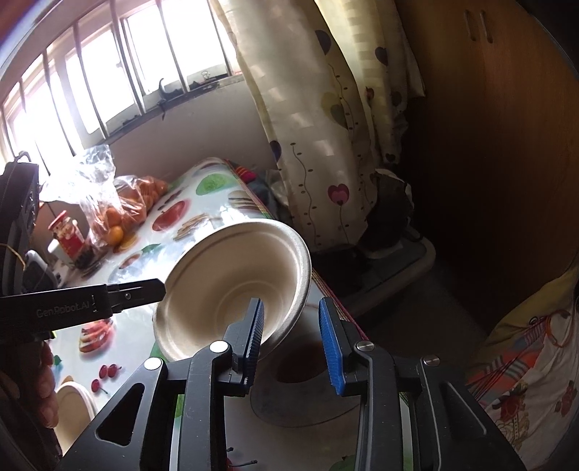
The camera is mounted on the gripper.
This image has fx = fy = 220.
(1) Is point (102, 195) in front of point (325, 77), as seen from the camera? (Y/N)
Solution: N
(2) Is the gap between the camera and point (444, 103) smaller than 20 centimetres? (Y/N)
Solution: N
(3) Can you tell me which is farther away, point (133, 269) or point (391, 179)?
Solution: point (391, 179)
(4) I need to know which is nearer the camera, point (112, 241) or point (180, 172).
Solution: point (112, 241)
